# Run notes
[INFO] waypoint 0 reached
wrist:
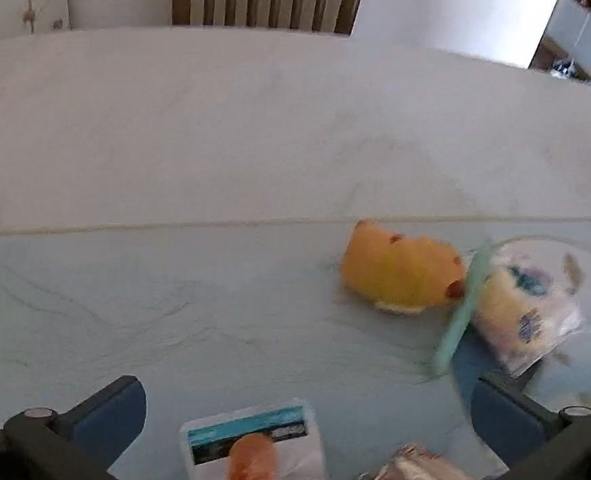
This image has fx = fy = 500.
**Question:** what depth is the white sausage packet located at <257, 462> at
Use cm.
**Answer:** Approximately 22.6cm.

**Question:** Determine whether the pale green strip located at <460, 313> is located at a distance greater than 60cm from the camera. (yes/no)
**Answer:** no

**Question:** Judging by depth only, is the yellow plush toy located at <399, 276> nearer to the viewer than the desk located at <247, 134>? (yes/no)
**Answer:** yes

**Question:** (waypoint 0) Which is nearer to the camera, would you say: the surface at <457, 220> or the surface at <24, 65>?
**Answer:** That's the surface at <457, 220>.

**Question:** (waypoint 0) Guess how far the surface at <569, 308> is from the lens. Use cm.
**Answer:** About 28.7cm from the camera.

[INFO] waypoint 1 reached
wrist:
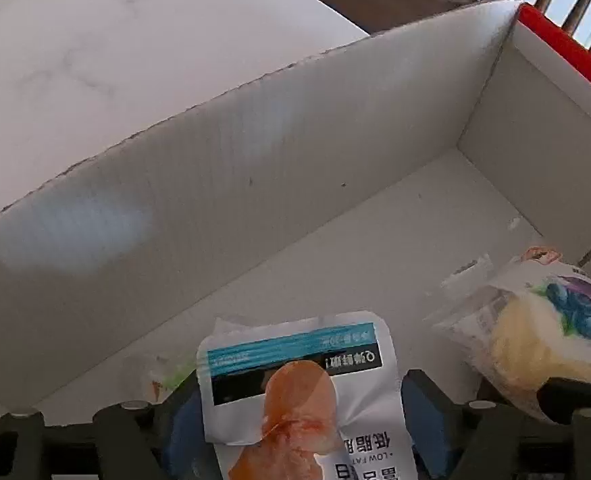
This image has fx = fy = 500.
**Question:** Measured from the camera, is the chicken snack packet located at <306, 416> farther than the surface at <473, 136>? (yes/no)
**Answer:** no

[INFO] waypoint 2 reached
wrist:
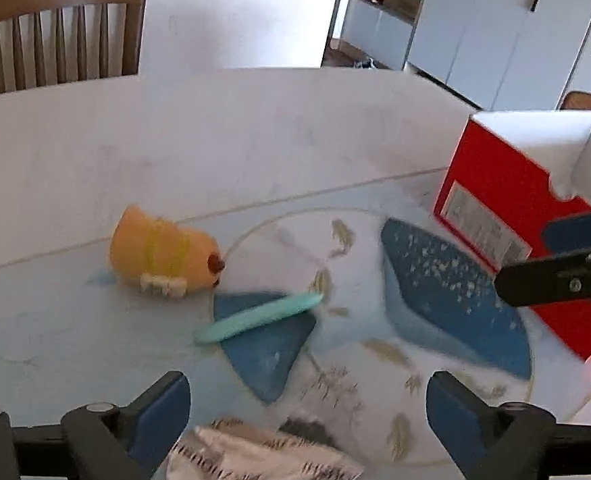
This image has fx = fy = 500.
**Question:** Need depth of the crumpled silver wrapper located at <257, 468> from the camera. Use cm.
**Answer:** 20.7cm.

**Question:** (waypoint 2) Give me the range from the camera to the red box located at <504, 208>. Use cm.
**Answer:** Somewhere near 40.5cm.

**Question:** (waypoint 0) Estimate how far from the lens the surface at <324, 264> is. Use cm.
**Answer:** Somewhere near 33.7cm.

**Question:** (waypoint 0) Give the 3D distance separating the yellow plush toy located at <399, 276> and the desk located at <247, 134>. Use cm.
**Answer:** ~19.8cm

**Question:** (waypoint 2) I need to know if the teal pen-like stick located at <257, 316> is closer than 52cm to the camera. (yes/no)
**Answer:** yes

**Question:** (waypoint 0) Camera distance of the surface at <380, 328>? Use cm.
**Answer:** Looks like 30.9cm.

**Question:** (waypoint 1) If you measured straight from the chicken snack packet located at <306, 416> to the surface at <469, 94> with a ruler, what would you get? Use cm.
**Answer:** My estimate is 18.3cm.

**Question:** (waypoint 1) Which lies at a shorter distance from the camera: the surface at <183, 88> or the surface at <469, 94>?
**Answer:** The surface at <469, 94> is in front.

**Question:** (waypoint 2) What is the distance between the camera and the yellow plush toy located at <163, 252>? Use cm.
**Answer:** The camera is 31.4cm from the yellow plush toy located at <163, 252>.

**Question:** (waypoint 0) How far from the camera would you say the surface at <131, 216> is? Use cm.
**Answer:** It's 34.1cm away.

